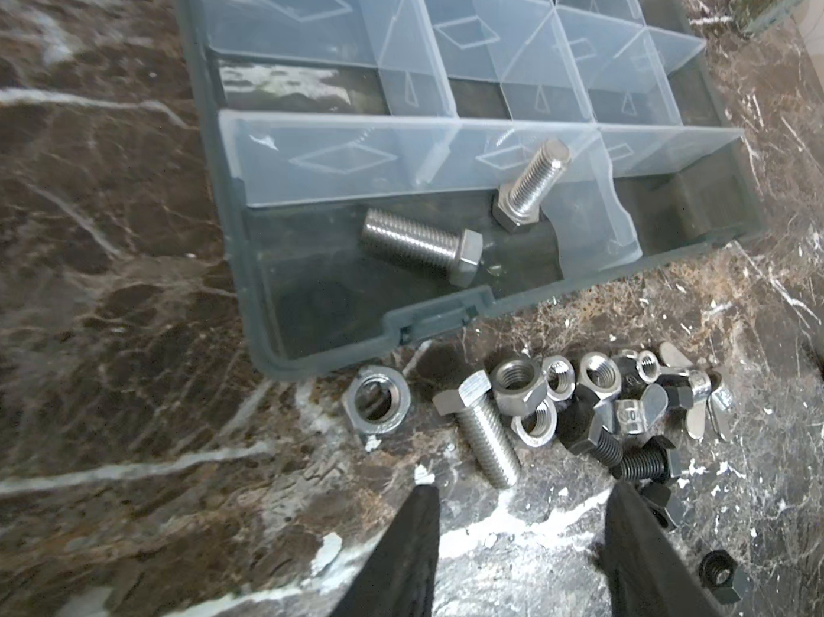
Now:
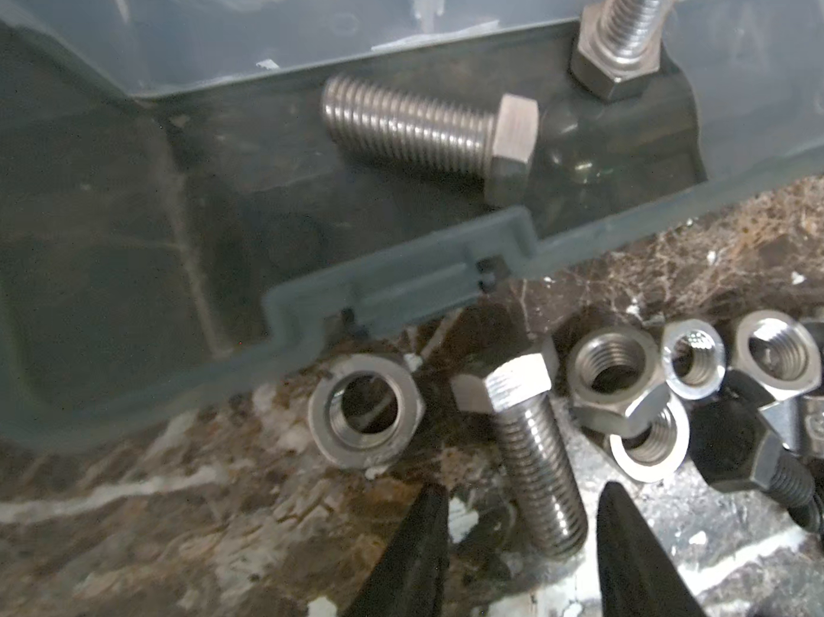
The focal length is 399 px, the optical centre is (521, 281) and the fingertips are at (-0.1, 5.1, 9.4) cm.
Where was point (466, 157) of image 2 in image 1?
[442, 259]
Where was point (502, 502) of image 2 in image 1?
[449, 468]
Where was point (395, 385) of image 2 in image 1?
[395, 387]
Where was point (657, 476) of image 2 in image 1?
[541, 444]
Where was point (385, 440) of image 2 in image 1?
[385, 424]
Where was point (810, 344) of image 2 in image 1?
[616, 370]
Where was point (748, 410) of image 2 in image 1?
[587, 406]
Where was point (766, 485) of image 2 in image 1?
[595, 443]
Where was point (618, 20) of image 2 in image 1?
[519, 197]
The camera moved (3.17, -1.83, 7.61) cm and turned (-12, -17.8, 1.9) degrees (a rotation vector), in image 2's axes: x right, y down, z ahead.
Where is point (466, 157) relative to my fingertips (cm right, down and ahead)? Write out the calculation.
In image 1: (442, 259)
Lens distortion: small
Without the rotation = (442, 259) rotated by (12, 17.8, -1.9) degrees = (565, 174)
Shift in x = 565 - 466 = 99 px
Pixels from centre = 565 - 521 = 44 px
Depth = (focal length · move right - pixels from centre · move ahead) / shift = (399 · 3.17 - 44 · 7.61) / 99 = (1264.83 - 334.84) / 99 = 929.99 / 99 = 9.4 cm
Right of the camera ≈ -1.3 cm
Down from the camera ≈ -2.7 cm
From the fingertips = (right, down, depth) - fingertips = (-1.3, -2.7, 9.4) - (-0.1, 5.1, 9.4) = (-1.2, -7.8, 0.0) cm
Is that point where the fingertips would close? no
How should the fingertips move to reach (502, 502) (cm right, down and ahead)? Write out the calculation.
In image 1: (449, 468)
Lens distortion: small
Without the rotation = (449, 468) rotated by (12, 17.8, -1.9) degrees = (580, 373)
Shift in y = 373 - 502 = -129 px
Pixels from centre = 373 - 281 = 92 px
Depth = (focal length · move down - pixels from centre · move ahead) / shift = (399 · (-1.83) - 92 · 7.61) / (-129) = (-730.17 - 700.12) / (-129) = -1430.29 / (-129) = 11.1 cm
Right of the camera ≈ -0.5 cm
Down from the camera ≈ 5.8 cm
From the fingertips = (right, down, depth) - fingertips = (-0.5, 5.8, 11.1) - (-0.1, 5.1, 9.4) = (-0.4, 0.7, 1.7) cm
Is that point where the fingertips would close? maybe
